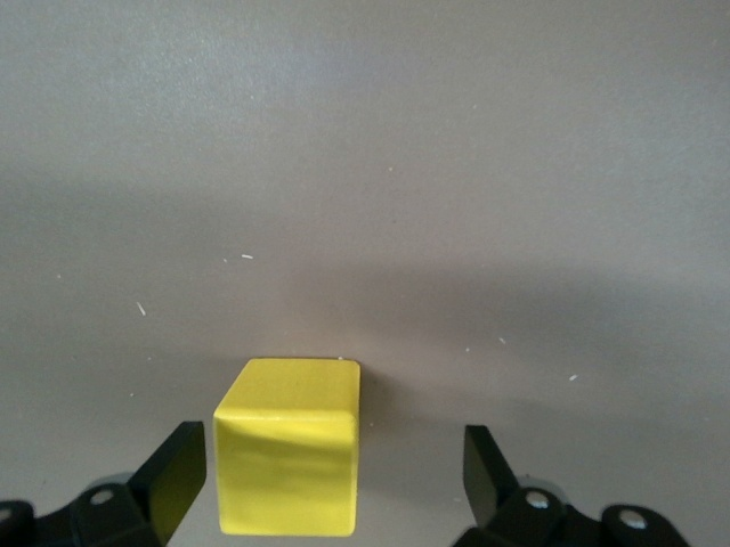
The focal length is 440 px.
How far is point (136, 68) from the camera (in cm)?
17.4
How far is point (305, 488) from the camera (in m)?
0.154
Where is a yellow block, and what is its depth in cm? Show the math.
Location: (288, 418)
Edges: (216, 447), (357, 447)
Span in pixels = 357 − 216 = 141 px
Real span ≈ 4.9 cm
Distance = focal length × real span ÷ span in pixels = 440 × 4.9 ÷ 141 = 15.3 cm
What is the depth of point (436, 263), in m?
0.186
